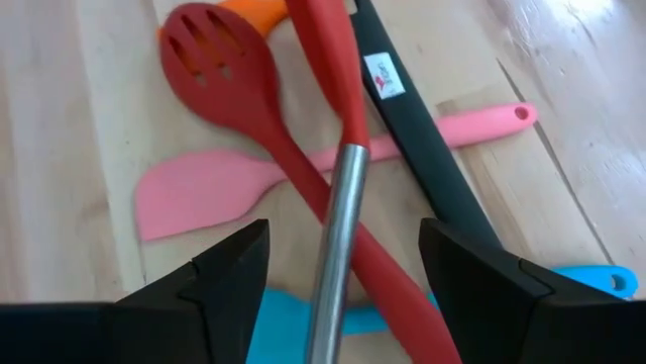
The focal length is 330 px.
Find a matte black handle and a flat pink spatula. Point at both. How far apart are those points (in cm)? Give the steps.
Matte black handle: at (424, 152), depth ≈ 15.4 cm
Flat pink spatula: at (202, 192), depth ≈ 16.3 cm
Offset across the image ≈ 10.9 cm
Depth offset = 16.3 − 15.4 = 0.9 cm
Straight-line distance = √(offset across the image² + depth offset²) = √(10.9² + 0.9²) = 10.9 cm
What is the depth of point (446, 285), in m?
0.09
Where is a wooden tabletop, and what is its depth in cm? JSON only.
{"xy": [61, 152], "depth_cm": 17.4}
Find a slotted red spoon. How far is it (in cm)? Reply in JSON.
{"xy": [227, 75], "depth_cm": 16.8}
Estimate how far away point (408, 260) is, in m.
0.15
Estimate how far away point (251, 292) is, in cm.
8.6
